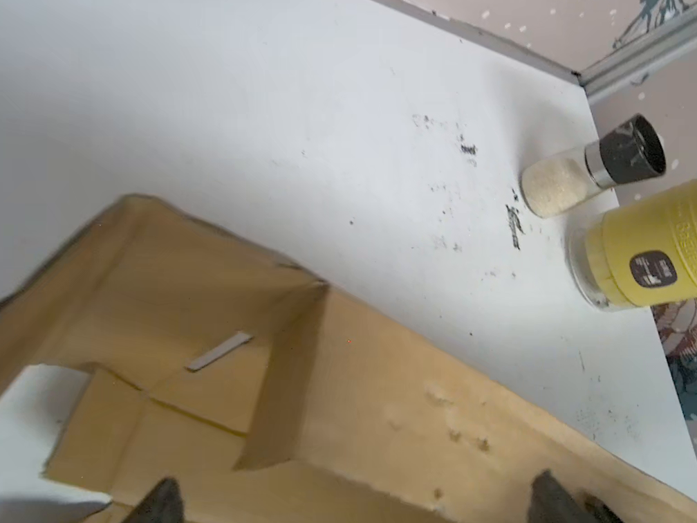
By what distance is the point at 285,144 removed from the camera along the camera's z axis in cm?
34.9

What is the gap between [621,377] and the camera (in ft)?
1.833

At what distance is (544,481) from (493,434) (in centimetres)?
7.4

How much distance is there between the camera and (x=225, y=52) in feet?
1.103

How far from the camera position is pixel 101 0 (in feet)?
0.953

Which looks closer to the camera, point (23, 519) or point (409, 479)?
point (409, 479)

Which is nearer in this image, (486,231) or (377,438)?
(377,438)

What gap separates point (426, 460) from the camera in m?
0.148

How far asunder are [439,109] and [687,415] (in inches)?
22.78

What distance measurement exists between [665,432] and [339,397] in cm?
62.5

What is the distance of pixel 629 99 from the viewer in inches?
28.81

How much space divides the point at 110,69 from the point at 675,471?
0.710m

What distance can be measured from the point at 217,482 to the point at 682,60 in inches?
31.53

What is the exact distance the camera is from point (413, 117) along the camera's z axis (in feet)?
1.465

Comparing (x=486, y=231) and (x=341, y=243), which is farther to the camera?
(x=486, y=231)

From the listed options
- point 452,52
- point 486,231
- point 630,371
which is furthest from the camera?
point 630,371

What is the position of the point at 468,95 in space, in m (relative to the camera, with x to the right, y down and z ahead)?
(0.135, -0.175, 0.514)

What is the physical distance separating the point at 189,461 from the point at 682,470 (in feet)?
2.026

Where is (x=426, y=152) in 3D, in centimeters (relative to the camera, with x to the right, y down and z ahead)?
(7.6, -10.0, 44.6)

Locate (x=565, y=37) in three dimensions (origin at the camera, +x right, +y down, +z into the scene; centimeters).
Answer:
(31.5, -30.5, 65.5)

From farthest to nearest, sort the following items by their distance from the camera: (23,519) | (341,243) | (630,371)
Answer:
(630,371), (341,243), (23,519)

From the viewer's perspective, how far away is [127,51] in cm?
29.3

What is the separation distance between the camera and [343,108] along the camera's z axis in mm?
394
